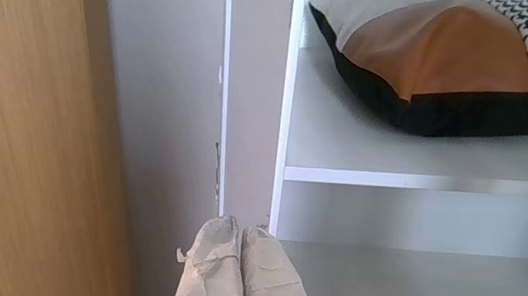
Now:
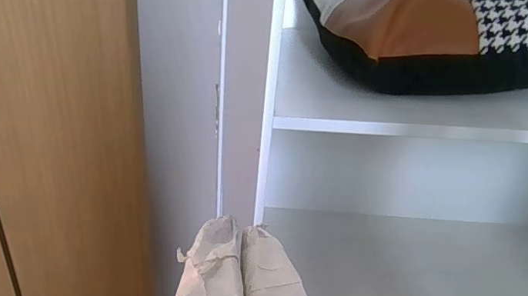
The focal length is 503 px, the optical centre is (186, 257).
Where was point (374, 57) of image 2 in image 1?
[406, 96]
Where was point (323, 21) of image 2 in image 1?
[340, 47]
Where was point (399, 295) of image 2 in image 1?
out of view
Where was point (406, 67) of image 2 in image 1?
[442, 106]
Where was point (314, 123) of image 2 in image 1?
[333, 174]
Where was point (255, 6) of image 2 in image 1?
[266, 46]
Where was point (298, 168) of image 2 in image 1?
[306, 199]
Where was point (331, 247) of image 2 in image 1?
[343, 288]
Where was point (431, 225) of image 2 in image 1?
[452, 260]
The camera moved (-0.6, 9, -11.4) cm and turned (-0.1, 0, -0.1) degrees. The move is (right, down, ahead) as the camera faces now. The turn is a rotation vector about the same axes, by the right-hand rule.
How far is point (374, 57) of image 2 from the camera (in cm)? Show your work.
Match in image 1: (406, 96)
Lens distortion: small
Without the rotation = (406, 96) rotated by (0.1, 0, 0.1) degrees = (406, 95)
Shift in y = 95 - 57 = 38 px
Pixels from centre = 95 - 257 = -162 px
Depth = (focal length * move down - pixels from centre * move ahead) / shift = (503 * 9 - (-162) * (-11.4)) / 38 = (4527 - 1846.8) / 38 = 2680.2 / 38 = 70.5 cm
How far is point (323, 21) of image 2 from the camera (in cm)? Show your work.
Match in image 1: (340, 47)
Lens distortion: small
Without the rotation = (340, 47) rotated by (0.1, 0, 0.1) degrees = (340, 46)
Shift in y = 46 - 21 = 25 px
Pixels from centre = 46 - 257 = -211 px
Depth = (focal length * move down - pixels from centre * move ahead) / shift = (503 * 9 - (-211) * (-11.4)) / 25 = (4527 - 2405.4) / 25 = 2121.6 / 25 = 84.9 cm
